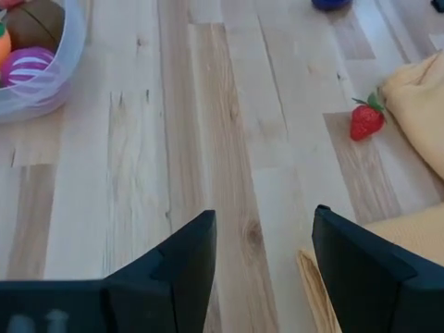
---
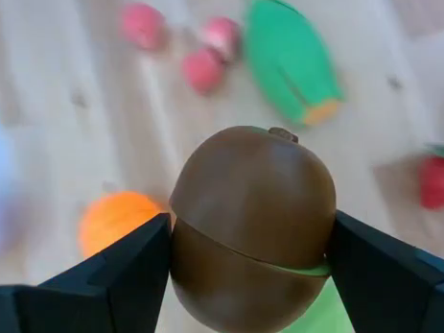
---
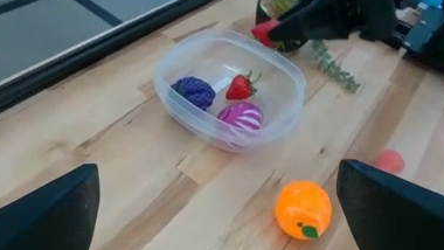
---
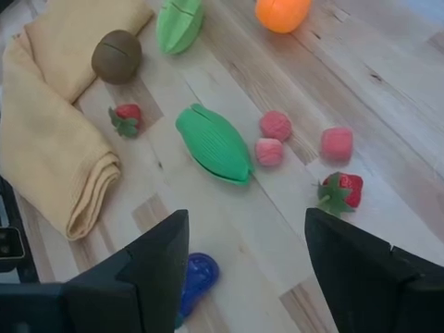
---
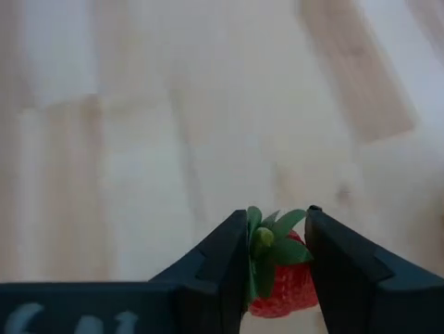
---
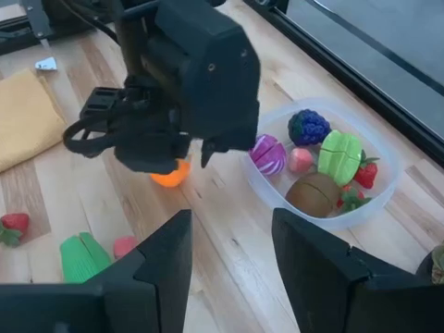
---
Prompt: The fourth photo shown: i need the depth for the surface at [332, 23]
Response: 30.9 centimeters

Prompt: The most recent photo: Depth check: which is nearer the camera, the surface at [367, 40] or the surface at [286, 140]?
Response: the surface at [286, 140]

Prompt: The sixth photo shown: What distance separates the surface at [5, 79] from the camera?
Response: 47.9 centimeters

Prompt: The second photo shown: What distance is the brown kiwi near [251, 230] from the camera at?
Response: 8.0 centimeters

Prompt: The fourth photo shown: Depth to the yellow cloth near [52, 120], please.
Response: 37.9 centimeters

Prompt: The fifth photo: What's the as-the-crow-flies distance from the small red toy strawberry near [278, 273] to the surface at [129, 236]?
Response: 8.9 centimeters

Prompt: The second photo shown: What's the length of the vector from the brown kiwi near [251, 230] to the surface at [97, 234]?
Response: 13.3 centimeters

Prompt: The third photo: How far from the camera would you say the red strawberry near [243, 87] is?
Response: 47.9 centimeters

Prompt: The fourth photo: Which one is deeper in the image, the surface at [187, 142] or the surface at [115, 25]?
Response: the surface at [115, 25]

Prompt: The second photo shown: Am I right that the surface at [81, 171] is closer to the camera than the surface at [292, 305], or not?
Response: no

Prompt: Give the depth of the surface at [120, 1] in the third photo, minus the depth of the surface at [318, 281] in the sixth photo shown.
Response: 202.3 centimeters

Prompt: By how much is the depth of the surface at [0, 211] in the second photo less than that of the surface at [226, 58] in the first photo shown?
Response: 14.4 centimeters

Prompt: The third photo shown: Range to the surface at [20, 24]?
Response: 178.1 centimeters

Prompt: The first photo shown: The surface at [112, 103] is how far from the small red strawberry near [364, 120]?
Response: 25.3 centimeters

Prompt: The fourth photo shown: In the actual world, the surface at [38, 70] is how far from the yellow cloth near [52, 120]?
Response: 10.2 centimeters

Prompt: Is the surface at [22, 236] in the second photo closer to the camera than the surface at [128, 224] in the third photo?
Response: yes

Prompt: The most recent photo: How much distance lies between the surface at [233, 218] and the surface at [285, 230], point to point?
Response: 28.4 centimeters

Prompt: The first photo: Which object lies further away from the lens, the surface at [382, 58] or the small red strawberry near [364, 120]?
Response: the surface at [382, 58]

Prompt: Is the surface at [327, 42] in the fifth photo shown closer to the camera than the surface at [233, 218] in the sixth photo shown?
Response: yes

